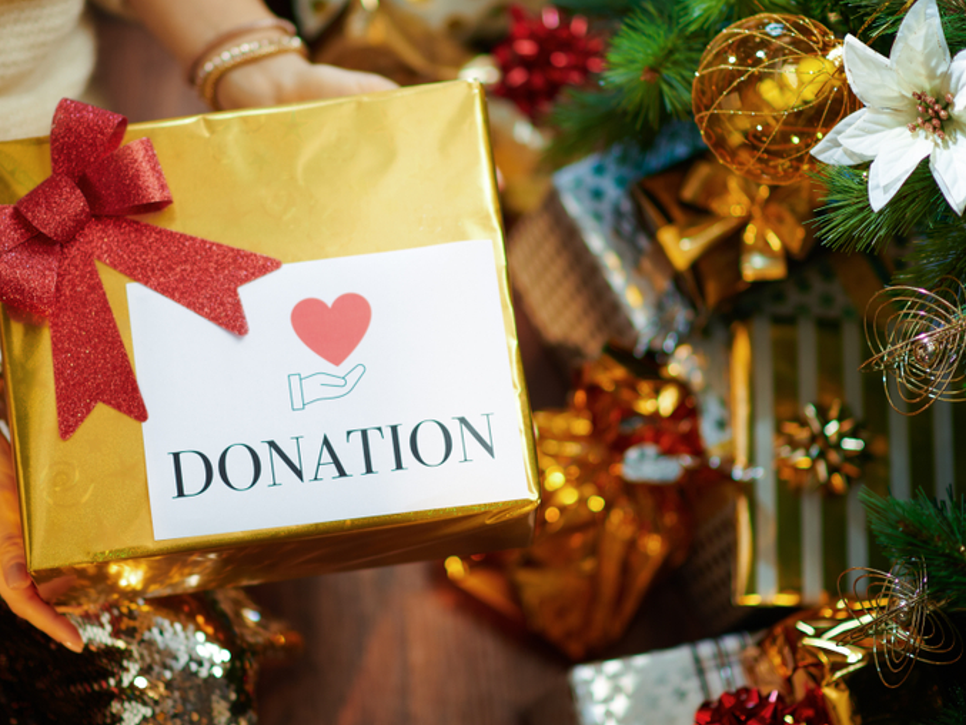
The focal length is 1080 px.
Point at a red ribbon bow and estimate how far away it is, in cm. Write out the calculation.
Location: (86, 233)
Endpoints: (54, 113), (146, 416)
Size in pixels = sqrt((146 - 54)**2 + (416 - 113)**2) = 317 px
Physical size ~ 17.1 cm
Depth = focal length * physical size / size in pixels = 1080 * 17.1 / 317 = 58.3 cm
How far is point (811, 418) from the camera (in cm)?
80.3
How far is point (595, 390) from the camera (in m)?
0.899
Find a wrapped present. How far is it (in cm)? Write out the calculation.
Location: (258, 343)
Endpoints: (6, 356), (511, 330)
Size in pixels = sqrt((511 - 6)**2 + (356 - 330)**2) = 506 px
Physical size ~ 27.0 cm
Depth = focal length * physical size / size in pixels = 1080 * 27.0 / 506 = 57.6 cm
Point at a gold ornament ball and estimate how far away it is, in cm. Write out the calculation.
Location: (771, 94)
Endpoints: (741, 173), (801, 16)
Size in pixels = sqrt((801 - 741)**2 + (173 - 16)**2) = 168 px
Physical size ~ 9.3 cm
Depth = focal length * physical size / size in pixels = 1080 * 9.3 / 168 = 59.8 cm
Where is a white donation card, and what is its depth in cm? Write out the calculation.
Location: (331, 394)
Endpoints: (143, 431), (508, 360)
Size in pixels = sqrt((508 - 143)**2 + (431 - 360)**2) = 372 px
Physical size ~ 19.7 cm
Depth = focal length * physical size / size in pixels = 1080 * 19.7 / 372 = 57.2 cm
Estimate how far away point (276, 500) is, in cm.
55.9
